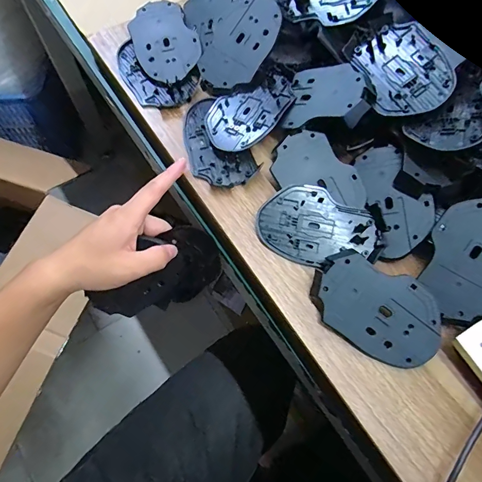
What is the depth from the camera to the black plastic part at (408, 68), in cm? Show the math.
Opposite edges: (351, 59), (465, 59)
True size parallel to the image plane: about 10.9 cm
Size in pixels = 465 - 351 = 114 px
Focal length: about 370 px
Depth = focal length * true size / size in pixels = 370 * 10.9 / 114 = 35.4 cm
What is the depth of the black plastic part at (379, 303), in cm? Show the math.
Opposite edges: (318, 287), (441, 341)
True size parallel to the image plane: about 11.7 cm
Size in pixels = sqrt((441 - 318)^2 + (341 - 287)^2) = 134 px
Depth = focal length * true size / size in pixels = 370 * 11.7 / 134 = 32.3 cm
